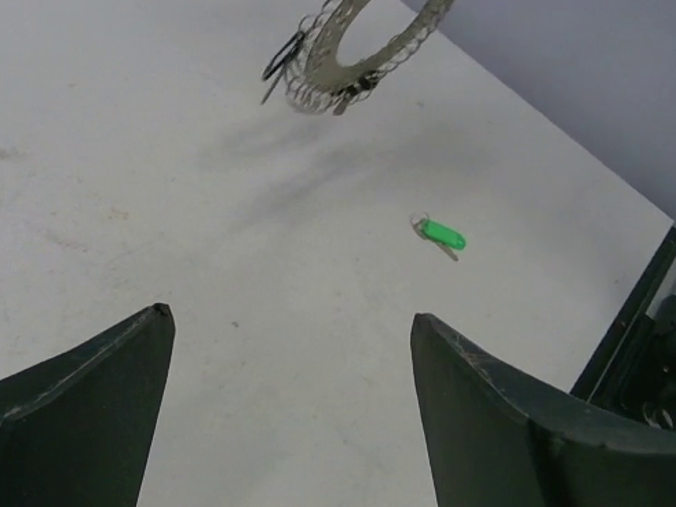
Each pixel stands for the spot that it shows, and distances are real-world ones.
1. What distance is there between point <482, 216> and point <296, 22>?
33.5 centimeters
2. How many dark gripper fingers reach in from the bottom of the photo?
Two dark gripper fingers reach in from the bottom.
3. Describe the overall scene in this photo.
Two dark gripper fingers point over a pale, slightly marked flat surface where a small key with a green tag is lying. At the top is part of a curved, greyish object with a wire coil around its edge and dark bits attached. Some dark equipment shows at the right edge.
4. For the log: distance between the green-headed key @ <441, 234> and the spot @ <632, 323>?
22.4 centimeters
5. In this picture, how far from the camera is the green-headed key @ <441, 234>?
52.8 centimeters
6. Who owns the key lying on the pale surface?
The photo can't tell.
